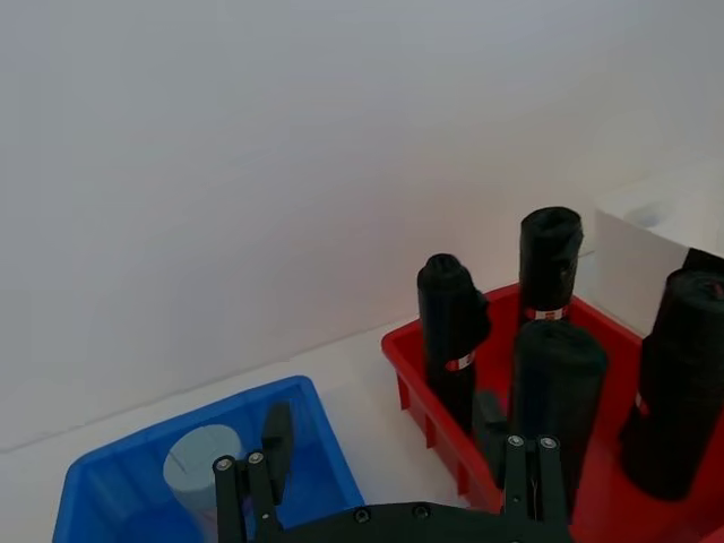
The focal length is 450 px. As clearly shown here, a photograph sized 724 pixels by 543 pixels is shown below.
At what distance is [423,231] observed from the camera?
0.477 m

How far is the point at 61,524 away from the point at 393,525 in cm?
25.3

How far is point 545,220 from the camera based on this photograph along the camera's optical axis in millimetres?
332

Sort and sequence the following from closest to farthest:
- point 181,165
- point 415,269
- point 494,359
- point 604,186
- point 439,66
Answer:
point 181,165 < point 439,66 < point 494,359 < point 415,269 < point 604,186

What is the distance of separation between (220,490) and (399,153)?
0.343 metres

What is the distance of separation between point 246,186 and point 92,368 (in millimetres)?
221

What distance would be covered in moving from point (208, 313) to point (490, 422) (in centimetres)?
33.0

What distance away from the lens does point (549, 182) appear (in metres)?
0.510

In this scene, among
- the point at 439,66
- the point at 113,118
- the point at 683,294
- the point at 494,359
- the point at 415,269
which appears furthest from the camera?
the point at 415,269

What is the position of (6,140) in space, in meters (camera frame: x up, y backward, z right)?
(0.087, -0.309, -0.250)

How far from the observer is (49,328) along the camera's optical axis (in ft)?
1.230

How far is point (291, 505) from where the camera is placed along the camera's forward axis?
1.108ft

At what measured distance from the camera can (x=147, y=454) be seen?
32.5cm

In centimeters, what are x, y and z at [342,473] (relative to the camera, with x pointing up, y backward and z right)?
(-12.9, -27.6, -1.4)

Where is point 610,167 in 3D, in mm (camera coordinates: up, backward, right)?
(118, -535, 298)

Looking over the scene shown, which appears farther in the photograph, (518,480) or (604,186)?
(604,186)

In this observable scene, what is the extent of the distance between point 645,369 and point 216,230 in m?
0.341

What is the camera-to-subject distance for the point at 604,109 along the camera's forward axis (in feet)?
1.611

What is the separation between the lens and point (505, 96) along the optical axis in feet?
1.441

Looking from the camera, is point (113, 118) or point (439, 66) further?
point (439, 66)

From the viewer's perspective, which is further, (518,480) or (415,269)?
(415,269)

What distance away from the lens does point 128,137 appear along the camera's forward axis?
33.6 centimetres

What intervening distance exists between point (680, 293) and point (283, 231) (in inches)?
12.13
